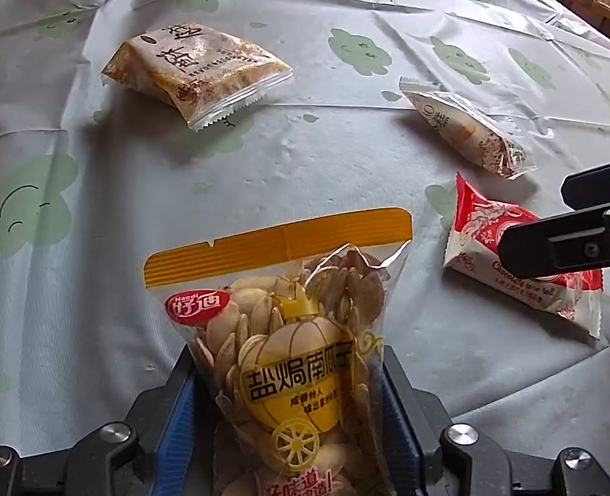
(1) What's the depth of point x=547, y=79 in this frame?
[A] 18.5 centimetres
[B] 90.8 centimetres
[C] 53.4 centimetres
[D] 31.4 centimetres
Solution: [D]
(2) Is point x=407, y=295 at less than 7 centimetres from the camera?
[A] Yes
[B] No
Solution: [B]
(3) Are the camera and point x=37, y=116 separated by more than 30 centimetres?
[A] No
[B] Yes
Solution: [A]
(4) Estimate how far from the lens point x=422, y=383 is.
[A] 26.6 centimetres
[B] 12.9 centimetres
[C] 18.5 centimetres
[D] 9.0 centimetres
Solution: [B]
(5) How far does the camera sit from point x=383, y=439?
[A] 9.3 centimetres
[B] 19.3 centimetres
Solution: [A]
